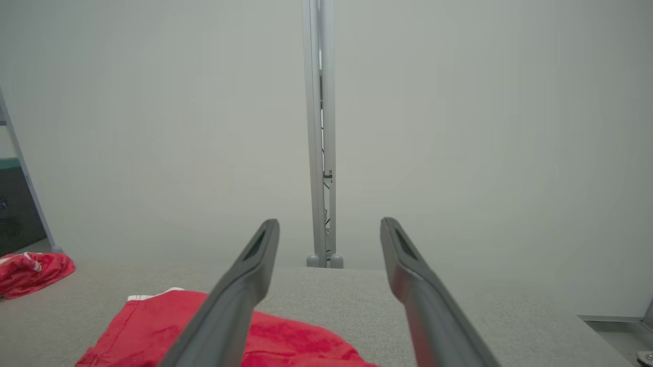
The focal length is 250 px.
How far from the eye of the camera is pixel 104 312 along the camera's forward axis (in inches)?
13.70

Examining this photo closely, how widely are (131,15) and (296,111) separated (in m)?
0.499

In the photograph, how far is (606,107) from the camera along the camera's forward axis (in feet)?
1.771

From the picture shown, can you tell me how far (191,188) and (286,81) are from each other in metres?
0.422

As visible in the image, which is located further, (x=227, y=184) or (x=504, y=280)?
(x=227, y=184)

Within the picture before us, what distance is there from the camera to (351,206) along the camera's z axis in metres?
0.717

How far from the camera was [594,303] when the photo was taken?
0.683 metres

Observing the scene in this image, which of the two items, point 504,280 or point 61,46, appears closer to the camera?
point 504,280

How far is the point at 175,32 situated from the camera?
629 millimetres

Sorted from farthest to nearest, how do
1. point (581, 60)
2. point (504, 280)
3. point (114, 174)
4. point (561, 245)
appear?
point (114, 174) > point (561, 245) > point (581, 60) > point (504, 280)

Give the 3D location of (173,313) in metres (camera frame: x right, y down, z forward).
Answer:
(-0.201, 0.144, 0.327)

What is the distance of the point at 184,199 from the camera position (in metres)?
0.767

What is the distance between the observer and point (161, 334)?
0.292m

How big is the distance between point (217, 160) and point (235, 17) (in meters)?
0.363

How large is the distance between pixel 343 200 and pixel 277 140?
243mm

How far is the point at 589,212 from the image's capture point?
613 mm

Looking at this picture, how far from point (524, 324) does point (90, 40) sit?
3.758 feet

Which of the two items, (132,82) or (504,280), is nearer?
(504,280)

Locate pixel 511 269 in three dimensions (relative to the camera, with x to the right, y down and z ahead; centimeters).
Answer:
(51.7, 18.2, 69.3)

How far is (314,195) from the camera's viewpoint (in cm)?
71.5

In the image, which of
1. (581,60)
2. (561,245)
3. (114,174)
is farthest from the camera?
(114,174)

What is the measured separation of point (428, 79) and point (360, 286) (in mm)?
502

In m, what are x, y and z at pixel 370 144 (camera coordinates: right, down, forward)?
(0.114, -0.156, 0.658)
